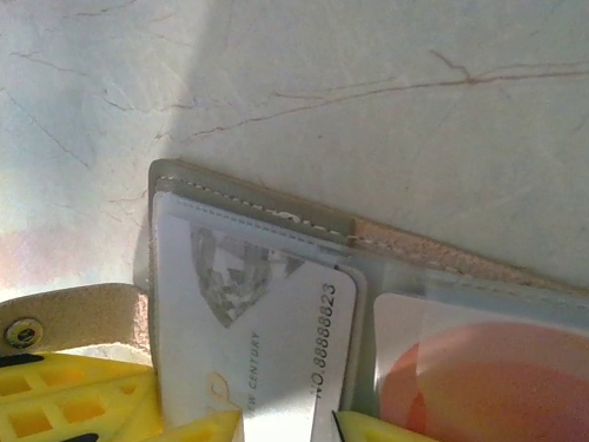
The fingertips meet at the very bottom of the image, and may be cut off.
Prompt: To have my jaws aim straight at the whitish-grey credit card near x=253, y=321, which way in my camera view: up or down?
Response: For the jaws to point directly at the whitish-grey credit card, the camera frame direction is up.

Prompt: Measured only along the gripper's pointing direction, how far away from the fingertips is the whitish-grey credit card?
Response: To be level with the whitish-grey credit card, the gripper must still advance 0.017 m.

